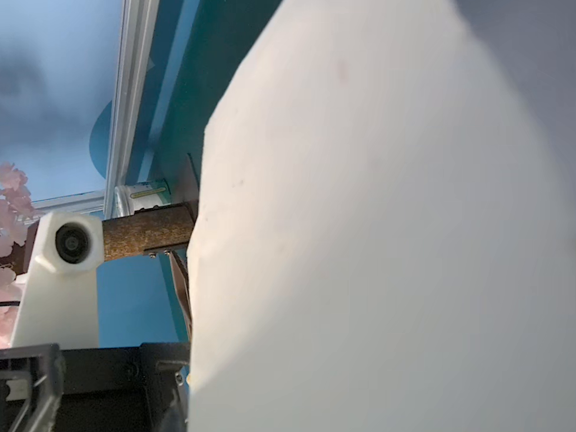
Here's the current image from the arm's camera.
which is nearer, the spot at column 36, row 130 or the spot at column 160, row 288
Reply in plain English.
That's the spot at column 36, row 130.
How far from the camera would you say the spot at column 39, row 374 is? Reply in plain English.
Somewhere near 11.5 cm.
is the spot at column 16, row 143 further away than 100 cm from cam
nope
Range to the spot at column 9, row 282? Reply in plain English.
Looks like 37.3 cm.
